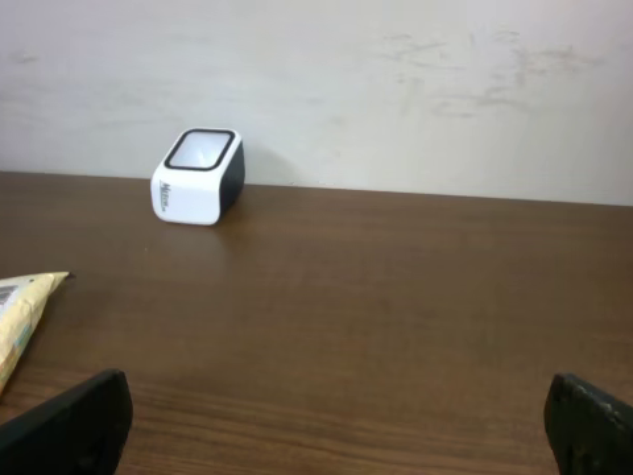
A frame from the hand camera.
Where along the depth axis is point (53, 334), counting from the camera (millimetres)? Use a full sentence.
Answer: The scene depth at point (53, 334) is 374 mm.
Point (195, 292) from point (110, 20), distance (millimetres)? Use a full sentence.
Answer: From point (195, 292) to point (110, 20) it is 412 mm.
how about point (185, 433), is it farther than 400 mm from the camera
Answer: Nope.
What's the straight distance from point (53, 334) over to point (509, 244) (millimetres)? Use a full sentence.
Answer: Between point (53, 334) and point (509, 244), the distance is 470 mm.
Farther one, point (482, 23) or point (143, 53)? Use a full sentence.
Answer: Depth comparison of point (482, 23) and point (143, 53): the farther is point (143, 53).
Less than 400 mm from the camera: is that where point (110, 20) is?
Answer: Nope.
